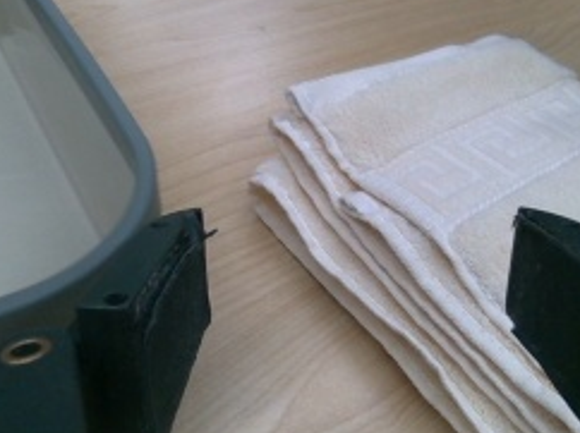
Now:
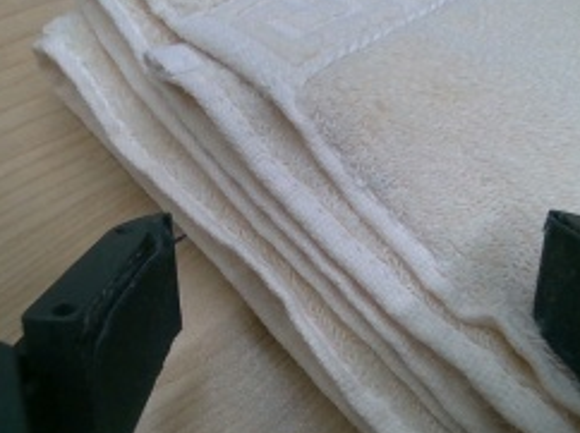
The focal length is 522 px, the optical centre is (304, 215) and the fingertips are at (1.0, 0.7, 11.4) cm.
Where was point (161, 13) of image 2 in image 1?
[346, 169]
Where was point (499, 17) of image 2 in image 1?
[574, 190]
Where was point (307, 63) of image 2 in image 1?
[453, 216]
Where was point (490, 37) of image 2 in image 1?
[568, 204]
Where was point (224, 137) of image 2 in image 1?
[399, 260]
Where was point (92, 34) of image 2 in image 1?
[292, 176]
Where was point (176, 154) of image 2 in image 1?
[354, 265]
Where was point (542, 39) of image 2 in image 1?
out of view
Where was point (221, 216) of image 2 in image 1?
[390, 310]
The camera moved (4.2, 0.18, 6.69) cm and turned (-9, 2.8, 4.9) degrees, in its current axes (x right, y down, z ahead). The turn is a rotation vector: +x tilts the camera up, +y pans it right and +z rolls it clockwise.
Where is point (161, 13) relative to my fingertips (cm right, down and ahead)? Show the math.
Match in image 1: (346, 169)
Lens distortion: small
Corrected for the turn = (346, 169) rotated by (9, -2.8, -4.9) degrees = (313, 82)
Disparity in x = 313 − 161 = 152 px
Pixels from centre = 313 − 304 = 9 px
Depth = (focal length × move right − pixels from centre × move ahead) / disparity = (522 × 4.2 − 9 × 6.69) / 152 = (2192.4 − 60.21) / 152 = 2132.19 / 152 = 14.0 cm
Right of the camera = (x − centre x) × depth / focal length = (161 − 304) × 14.0 / 522 = -3.8 cm
Down from the camera = (y − centre y) × depth / focal length = (13 − 215) × 14.0 / 522 = -5.4 cm
Offset = (right, down, depth) − fingertips = (-3.8, -5.4, 14.0) − (1.0, 0.7, 11.4) = (-4.8, -6.1, 2.6) cm
Would the fingertips close on that exact spot? no
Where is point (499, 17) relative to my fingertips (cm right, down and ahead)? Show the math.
Match in image 1: (574, 190)
Lens distortion: small
Corrected for the turn = (574, 190) rotated by (9, -2.8, -4.9) degrees = (542, 86)
Disparity in y = 86 − 17 = 69 px
Pixels from centre = 86 − 215 = -129 px
Depth = (focal length × move down − pixels from centre × move ahead) / disparity = (522 × 0.18 − (-129) × 6.69) / 69 = (93.96 − (-863.01)) / 69 = 956.97 / 69 = 13.9 cm
Right of the camera = (x − centre x) × depth / focal length = (499 − 304) × 13.9 / 522 = 5.2 cm
Down from the camera = (y − centre y) × depth / focal length = (17 − 215) × 13.9 / 522 = -5.3 cm
Offset = (right, down, depth) − fingertips = (5.2, -5.3, 13.9) − (1.0, 0.7, 11.4) = (4.2, -6.0, 2.5) cm
Would the fingertips close on that exact spot? no
